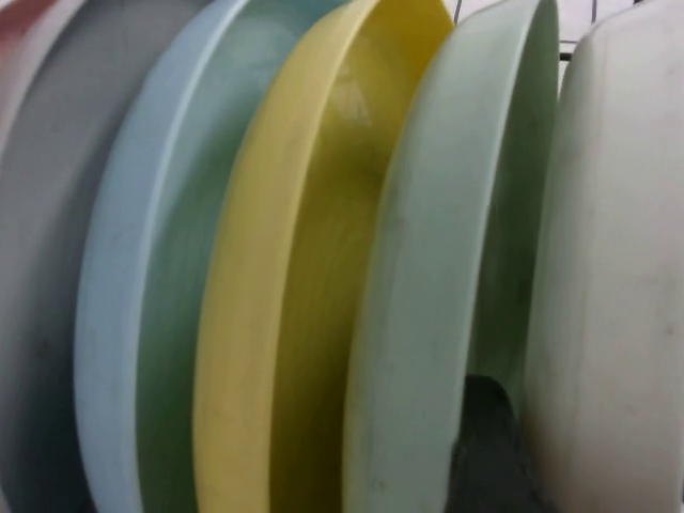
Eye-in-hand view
**Estimate, in the real 3D scene, the distance from pixel (128, 355) to pixel (472, 473). Report lengths in cm. A rough figure will do.**
5 cm.

**How far is pixel (128, 355) from where the picture was taken? Report lengths in cm. A rough figure will do.**
10 cm.

**Distance, pixel (385, 430) to pixel (512, 484)? Report lengths in cm. A rough figure will do.**
2 cm.

**Camera distance of pixel (416, 407)? Report lengths in cm. A rough figure will do.**
9 cm.

